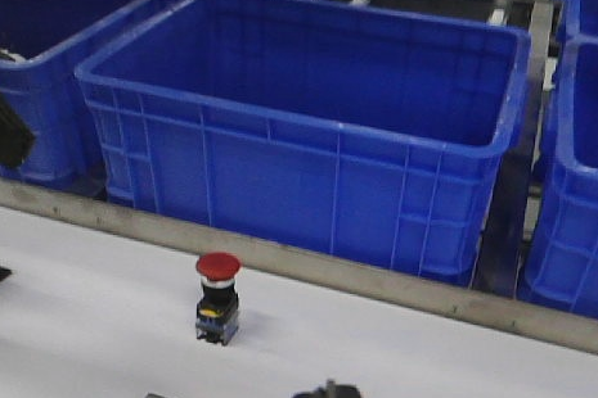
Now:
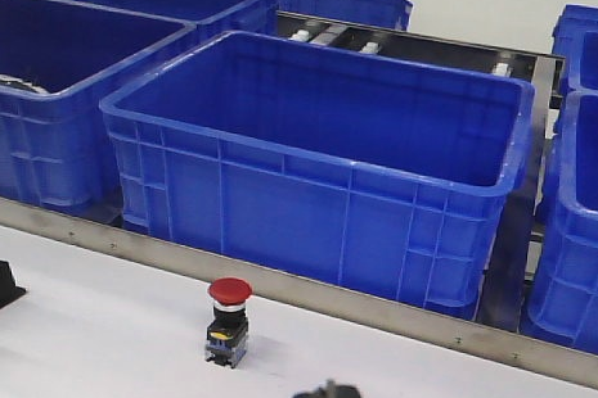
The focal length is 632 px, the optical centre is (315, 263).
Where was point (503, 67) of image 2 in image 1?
[499, 15]
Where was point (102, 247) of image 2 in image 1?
[88, 222]
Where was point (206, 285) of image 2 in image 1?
[194, 260]
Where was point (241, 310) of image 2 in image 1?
[230, 285]
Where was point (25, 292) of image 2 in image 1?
[9, 273]
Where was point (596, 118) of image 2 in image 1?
[594, 68]
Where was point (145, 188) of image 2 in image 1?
[128, 158]
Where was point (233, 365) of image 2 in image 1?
[224, 342]
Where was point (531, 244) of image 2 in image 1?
[529, 201]
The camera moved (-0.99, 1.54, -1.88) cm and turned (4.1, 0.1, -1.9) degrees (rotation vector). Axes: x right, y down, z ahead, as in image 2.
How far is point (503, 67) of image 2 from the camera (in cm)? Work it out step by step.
Match in image 1: (499, 15)
Lens distortion: small
Without the rotation = (499, 15) rotated by (-4.1, -0.1, 1.9) degrees = (500, 72)
Shift in y = 72 - 67 = 5 px, too small to triangulate
Estimated depth ~ 137.9 cm
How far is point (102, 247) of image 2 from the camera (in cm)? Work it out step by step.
Match in image 1: (88, 222)
Lens distortion: small
Without the rotation = (88, 222) rotated by (-4.1, -0.1, 1.9) degrees = (88, 260)
Shift in x = 88 - 102 = -14 px
Pixels from centre = 88 - 315 = -227 px
Depth = (focal length * move right - pixels from centre * move ahead) / shift = (632 * (-0.99) - (-227) * (-1.88)) / (-14) = (-625.68 - 426.76) / (-14) = -1052.44 / (-14) = 75.2 cm
